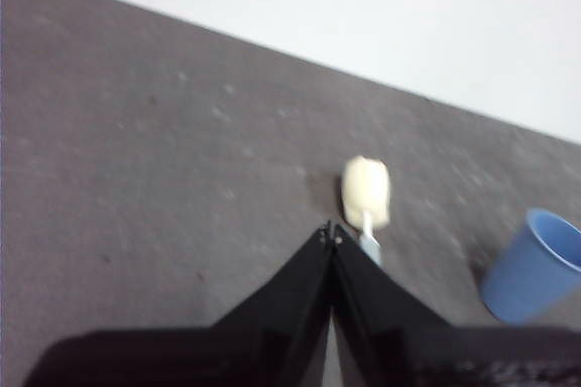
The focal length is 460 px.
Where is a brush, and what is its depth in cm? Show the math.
Location: (364, 199)
Endpoints: (344, 210), (388, 210)
Size in the image = 388 - 344 = 44 px
True size: about 4.9 cm
Distance = focal length * true size / size in the image = 460 * 4.9 / 44 = 51.2 cm
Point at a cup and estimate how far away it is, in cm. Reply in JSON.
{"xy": [541, 265], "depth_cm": 44.2}
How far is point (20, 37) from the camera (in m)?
0.54
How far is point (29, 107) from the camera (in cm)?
45.1
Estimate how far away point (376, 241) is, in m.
0.51
